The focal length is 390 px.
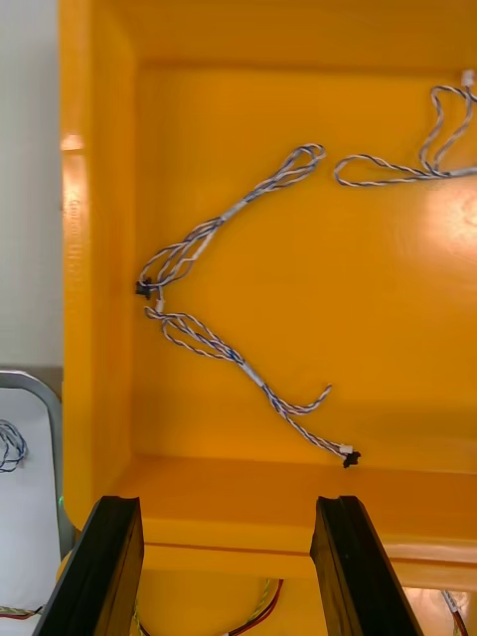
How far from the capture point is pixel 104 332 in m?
0.226

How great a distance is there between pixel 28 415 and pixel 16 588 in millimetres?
144

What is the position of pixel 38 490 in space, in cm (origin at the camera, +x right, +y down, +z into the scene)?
(-14.3, 12.8, 28.9)

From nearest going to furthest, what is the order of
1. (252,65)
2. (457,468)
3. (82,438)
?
1. (82,438)
2. (252,65)
3. (457,468)

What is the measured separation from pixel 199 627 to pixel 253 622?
0.143 ft

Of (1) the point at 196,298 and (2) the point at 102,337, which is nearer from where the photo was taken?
(2) the point at 102,337

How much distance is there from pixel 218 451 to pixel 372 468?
11.1cm

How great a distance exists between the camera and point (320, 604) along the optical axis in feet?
0.969

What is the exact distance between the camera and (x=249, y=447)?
281 millimetres

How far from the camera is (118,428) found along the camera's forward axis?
260 millimetres

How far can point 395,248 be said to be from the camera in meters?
0.257

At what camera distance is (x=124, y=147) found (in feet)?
0.799

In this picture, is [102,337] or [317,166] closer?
[102,337]

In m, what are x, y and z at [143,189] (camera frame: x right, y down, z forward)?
(-0.057, -0.085, 0.259)

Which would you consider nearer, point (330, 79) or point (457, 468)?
point (330, 79)

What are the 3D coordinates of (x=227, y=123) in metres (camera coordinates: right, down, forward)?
(-0.002, -0.125, 0.251)

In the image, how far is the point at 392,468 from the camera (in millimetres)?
279

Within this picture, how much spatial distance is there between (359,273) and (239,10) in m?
0.166

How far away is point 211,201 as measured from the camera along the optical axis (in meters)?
0.258

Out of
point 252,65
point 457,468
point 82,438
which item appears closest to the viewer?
point 82,438

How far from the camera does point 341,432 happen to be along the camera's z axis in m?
0.276

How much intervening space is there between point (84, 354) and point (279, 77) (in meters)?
0.207

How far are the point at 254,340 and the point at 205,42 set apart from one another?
186 millimetres
